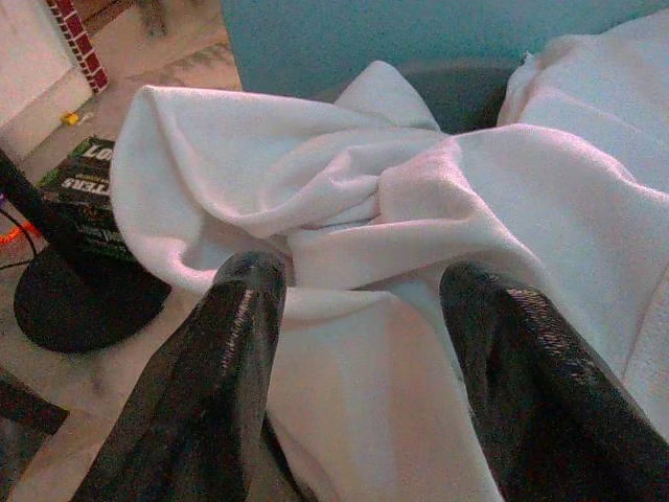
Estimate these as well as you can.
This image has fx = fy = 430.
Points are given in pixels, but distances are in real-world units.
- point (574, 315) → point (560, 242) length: 0.022 meters
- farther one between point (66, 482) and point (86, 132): point (86, 132)
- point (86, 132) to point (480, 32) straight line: 1.145 meters
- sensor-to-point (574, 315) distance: 0.106 meters
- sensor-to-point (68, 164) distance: 0.843 meters
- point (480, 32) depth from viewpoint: 0.295 meters
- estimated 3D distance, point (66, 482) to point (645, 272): 0.871 meters
